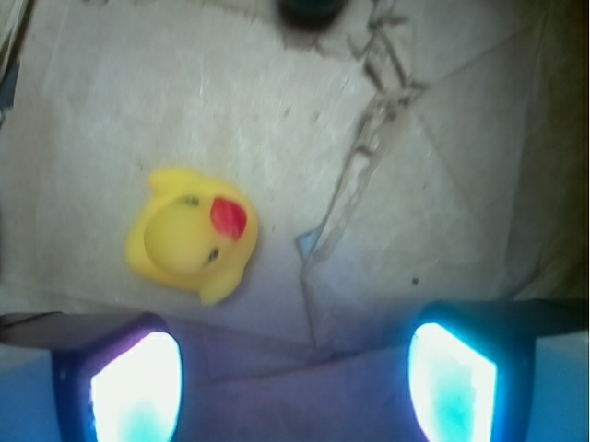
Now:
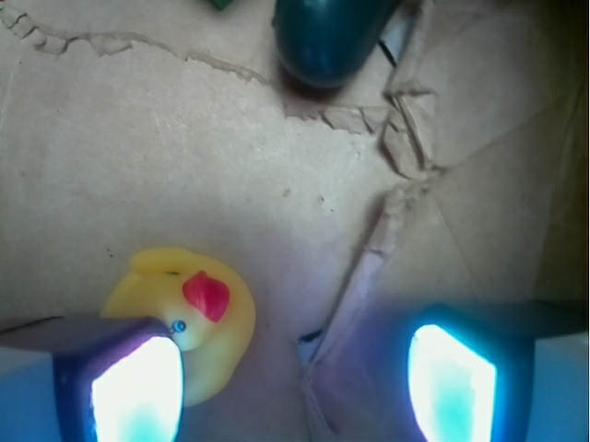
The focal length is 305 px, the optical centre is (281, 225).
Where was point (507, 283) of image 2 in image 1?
[489, 190]
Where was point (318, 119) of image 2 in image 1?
[312, 47]
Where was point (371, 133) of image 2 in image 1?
[357, 58]
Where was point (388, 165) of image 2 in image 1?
[373, 84]
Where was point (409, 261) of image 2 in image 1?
[396, 169]
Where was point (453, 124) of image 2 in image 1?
[429, 49]
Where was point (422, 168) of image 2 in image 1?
[404, 86]
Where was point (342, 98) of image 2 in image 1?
[332, 30]
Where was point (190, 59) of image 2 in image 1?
[206, 5]
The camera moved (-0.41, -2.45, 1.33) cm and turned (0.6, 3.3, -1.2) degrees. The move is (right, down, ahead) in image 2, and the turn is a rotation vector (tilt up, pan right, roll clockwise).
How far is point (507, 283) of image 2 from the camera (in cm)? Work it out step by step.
Same point in image 1: (489, 190)
Lens distortion: too large to triangulate
Depth ~ 8.0 cm
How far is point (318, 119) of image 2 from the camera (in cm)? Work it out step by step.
Same point in image 1: (312, 47)
Lens distortion: small
Without the rotation = (312, 47) rotated by (-0.6, -3.3, 1.2) degrees = (298, 53)
Parallax in y = 53 - 119 = -66 px
Pixels from centre = 53 - 225 = -172 px
Depth = (focal length * move down - pixels from centre * move ahead) / parallax = (305 * (-2.45) - (-172) * 1.33) / (-66) = (-747.25 - (-228.76)) / (-66) = -518.49 / (-66) = 7.9 cm
